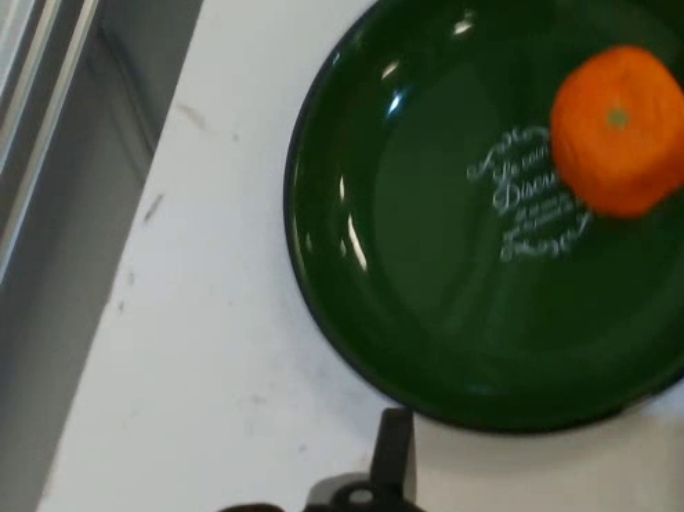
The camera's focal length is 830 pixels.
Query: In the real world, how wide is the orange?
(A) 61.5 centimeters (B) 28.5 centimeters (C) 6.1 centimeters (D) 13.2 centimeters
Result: (C) 6.1 centimeters
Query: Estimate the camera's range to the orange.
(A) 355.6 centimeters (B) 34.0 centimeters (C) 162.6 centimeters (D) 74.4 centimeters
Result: (B) 34.0 centimeters
